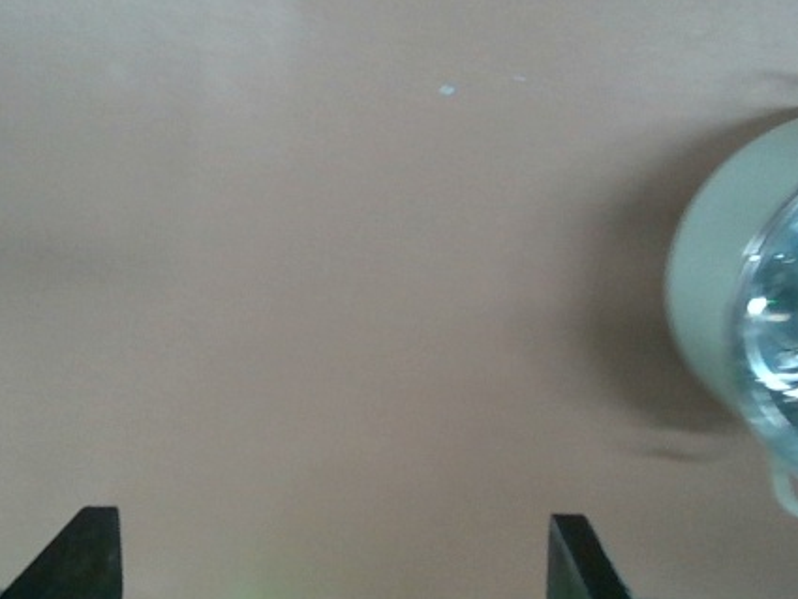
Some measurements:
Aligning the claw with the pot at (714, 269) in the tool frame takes 23 cm to the right and 4 cm up.
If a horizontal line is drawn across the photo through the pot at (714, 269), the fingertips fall below it.
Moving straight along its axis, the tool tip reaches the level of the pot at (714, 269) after 32 cm.
